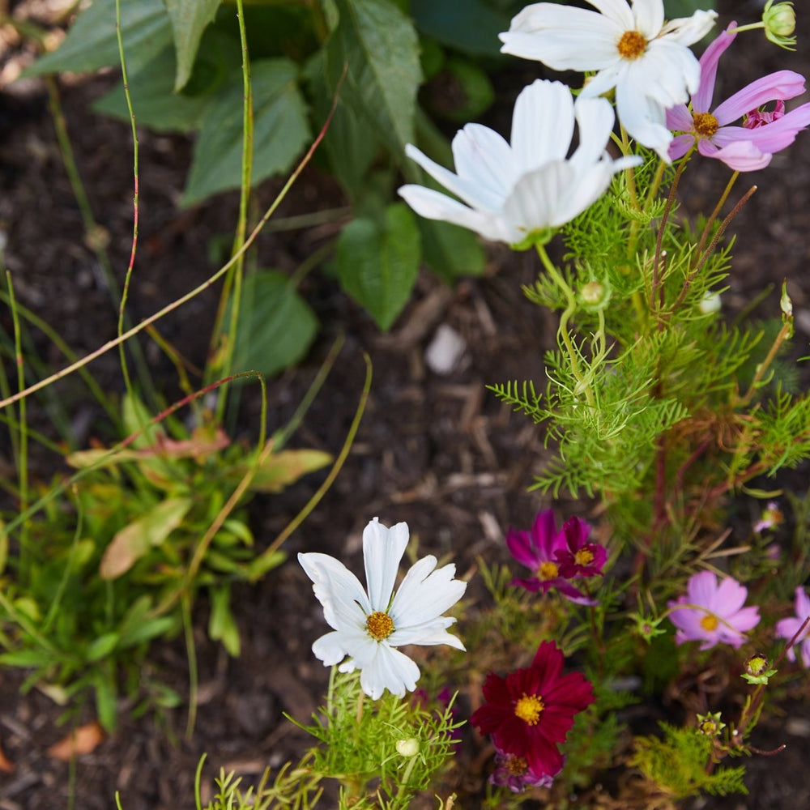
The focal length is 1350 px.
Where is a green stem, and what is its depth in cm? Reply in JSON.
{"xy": [23, 438], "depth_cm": 65.7}
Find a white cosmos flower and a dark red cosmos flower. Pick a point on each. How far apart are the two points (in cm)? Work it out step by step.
White cosmos flower: pixel (524, 167), depth ≈ 44.0 cm
Dark red cosmos flower: pixel (533, 709), depth ≈ 50.6 cm
Offset across the image ≈ 19.1 cm
Depth offset = 50.6 - 44.0 = 6.6 cm
Distance = √(offset across the image² + depth offset²) = √(19.1² + 6.6²) = 20.2 cm
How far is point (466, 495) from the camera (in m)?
0.730
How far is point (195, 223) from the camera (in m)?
0.824
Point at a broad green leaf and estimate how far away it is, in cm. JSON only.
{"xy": [268, 130], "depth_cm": 69.9}
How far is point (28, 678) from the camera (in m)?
0.677
